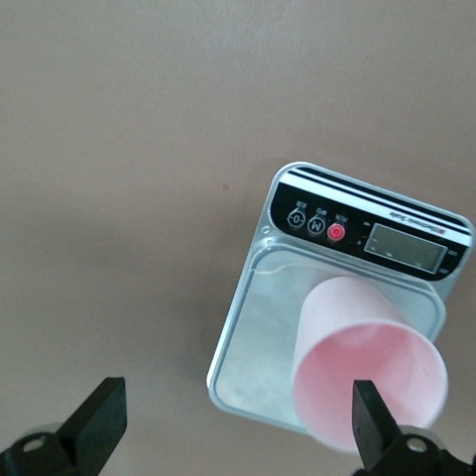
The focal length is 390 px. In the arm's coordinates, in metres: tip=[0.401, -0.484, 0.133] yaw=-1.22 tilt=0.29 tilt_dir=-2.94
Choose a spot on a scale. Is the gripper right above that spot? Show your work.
Scale: pixel (328, 225)
Spot straight below the gripper: (256, 274)
Offset right in the picture ≈ 0.050 m
Offset up in the picture ≈ 0.032 m
Picture right, in the arm's axes = (cos(yaw), sin(yaw)) = (cos(-1.22), sin(-1.22)) = (0.344, -0.939)
Picture up, in the arm's axes = (-sin(yaw), cos(yaw)) = (0.939, 0.344)
Move = offset right × picture right + offset up × picture up = 0.050 × (0.344, -0.939) + 0.032 × (0.939, 0.344) = (0.047, -0.036) m
Target = tip + move = (0.401, -0.484) + (0.047, -0.036) = (0.448, -0.520) m
Distance to move = √(0.047² + (-0.036)²) = 0.059 m
Lined up (within 0.02 m)? 0.059 ≥ 0.02, so no
